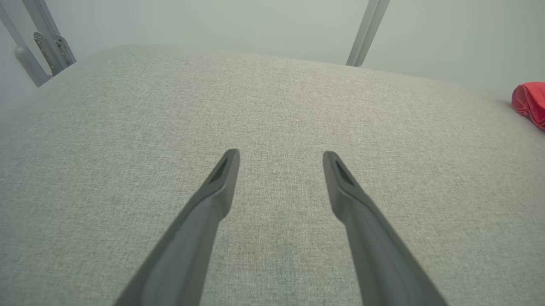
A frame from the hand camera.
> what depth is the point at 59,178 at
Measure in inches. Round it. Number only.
7
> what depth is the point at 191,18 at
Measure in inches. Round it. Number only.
23
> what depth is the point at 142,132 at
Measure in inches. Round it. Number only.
8
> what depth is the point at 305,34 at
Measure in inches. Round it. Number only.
24
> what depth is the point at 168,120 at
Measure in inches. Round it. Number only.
9
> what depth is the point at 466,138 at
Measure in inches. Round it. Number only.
10
